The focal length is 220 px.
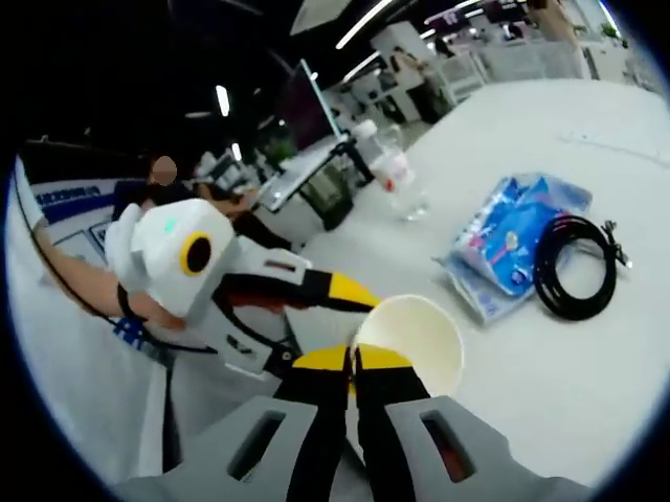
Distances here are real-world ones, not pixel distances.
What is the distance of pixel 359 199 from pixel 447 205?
10.58 inches

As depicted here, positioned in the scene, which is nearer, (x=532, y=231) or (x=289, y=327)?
(x=532, y=231)

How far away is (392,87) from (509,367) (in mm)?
4116

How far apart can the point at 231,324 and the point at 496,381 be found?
212 millimetres

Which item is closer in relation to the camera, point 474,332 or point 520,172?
point 474,332

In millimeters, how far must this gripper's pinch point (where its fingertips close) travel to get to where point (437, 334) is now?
45

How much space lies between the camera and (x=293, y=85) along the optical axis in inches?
19.60

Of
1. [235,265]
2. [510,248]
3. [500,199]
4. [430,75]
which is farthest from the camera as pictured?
[430,75]

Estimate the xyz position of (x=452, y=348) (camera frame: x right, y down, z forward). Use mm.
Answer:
(65, 62, 111)

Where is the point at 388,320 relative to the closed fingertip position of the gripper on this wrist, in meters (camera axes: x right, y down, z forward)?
(0.014, -0.014, -0.010)

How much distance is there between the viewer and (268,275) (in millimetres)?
157

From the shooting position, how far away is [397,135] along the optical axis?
1.642m

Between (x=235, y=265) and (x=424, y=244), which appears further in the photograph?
(x=424, y=244)

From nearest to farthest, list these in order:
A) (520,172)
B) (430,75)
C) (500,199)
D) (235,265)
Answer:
(235,265)
(500,199)
(520,172)
(430,75)

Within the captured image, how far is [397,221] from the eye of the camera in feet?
1.271

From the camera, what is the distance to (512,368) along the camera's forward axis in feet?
0.407

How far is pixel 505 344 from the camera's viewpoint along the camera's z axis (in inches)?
5.67

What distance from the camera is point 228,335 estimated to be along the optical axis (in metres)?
0.126

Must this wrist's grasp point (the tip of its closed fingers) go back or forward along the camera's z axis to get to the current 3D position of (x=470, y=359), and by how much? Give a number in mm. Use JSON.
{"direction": "forward", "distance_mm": 30}

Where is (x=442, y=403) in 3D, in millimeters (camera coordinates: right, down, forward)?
(29, 47, 49)

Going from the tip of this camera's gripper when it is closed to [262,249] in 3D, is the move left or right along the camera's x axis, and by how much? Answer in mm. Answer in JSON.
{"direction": "left", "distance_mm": 77}

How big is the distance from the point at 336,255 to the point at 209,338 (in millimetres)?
326

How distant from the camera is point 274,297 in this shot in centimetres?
17.8

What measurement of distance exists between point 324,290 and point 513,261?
0.183m

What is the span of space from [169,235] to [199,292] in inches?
1.70

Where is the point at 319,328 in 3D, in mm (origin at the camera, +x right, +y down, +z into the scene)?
(-37, 123, 314)

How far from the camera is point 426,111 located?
296.7cm
